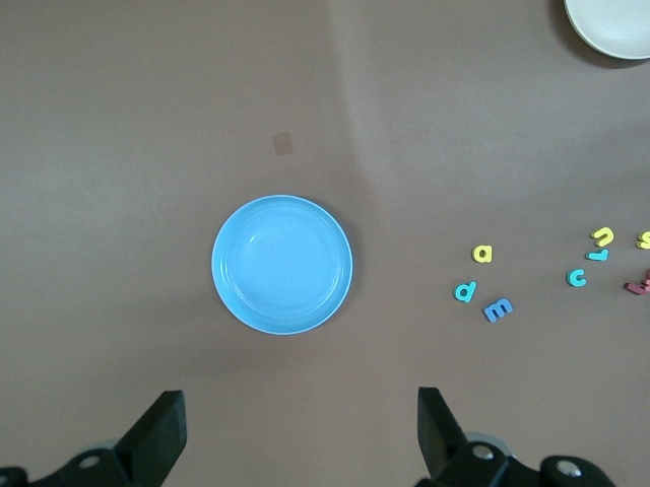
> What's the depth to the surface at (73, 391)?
60.5 centimetres.
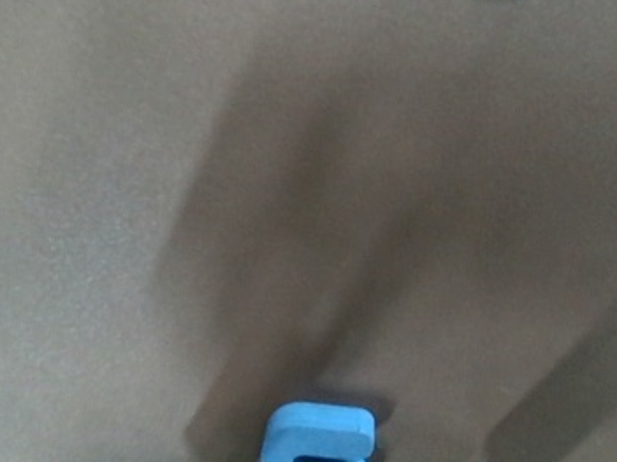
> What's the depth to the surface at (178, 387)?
15.2 centimetres.
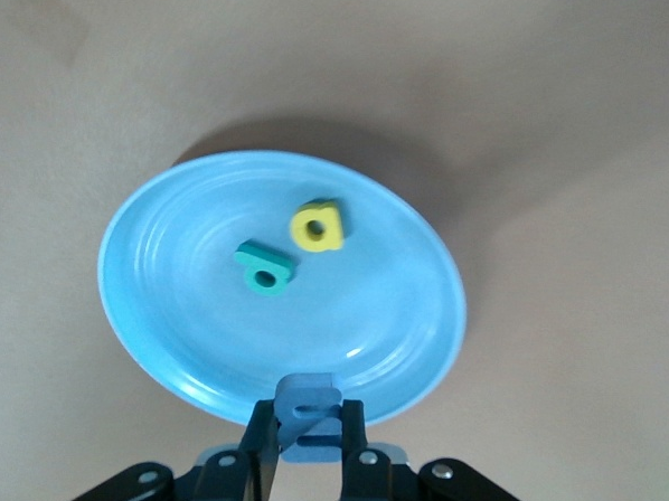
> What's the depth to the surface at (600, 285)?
23.2 centimetres.
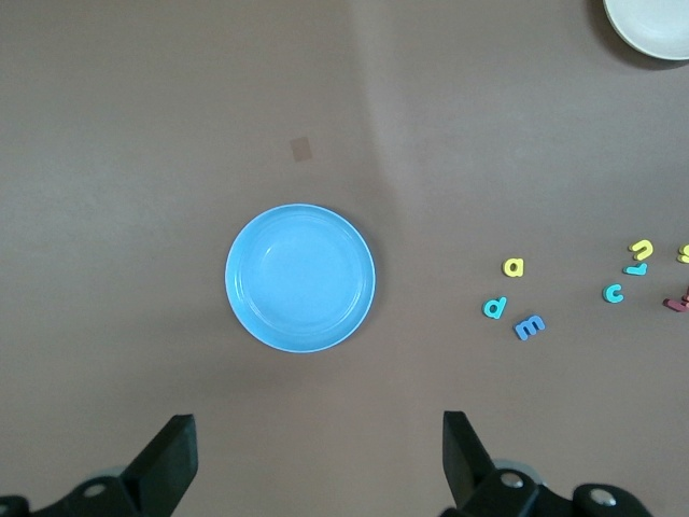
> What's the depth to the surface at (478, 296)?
57.1 centimetres.
